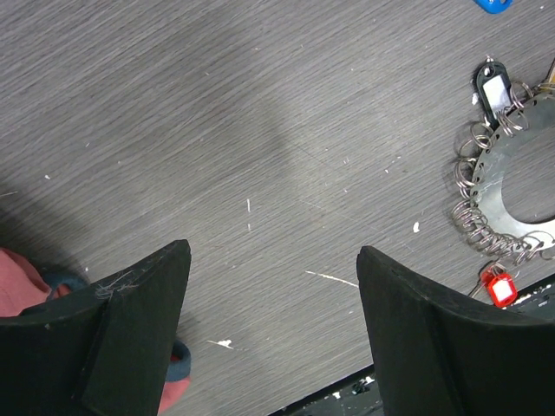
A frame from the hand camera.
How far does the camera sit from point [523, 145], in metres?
About 0.262 metres.
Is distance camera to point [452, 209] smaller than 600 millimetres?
Yes.
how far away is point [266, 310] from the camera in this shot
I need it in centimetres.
About 28.6 centimetres.
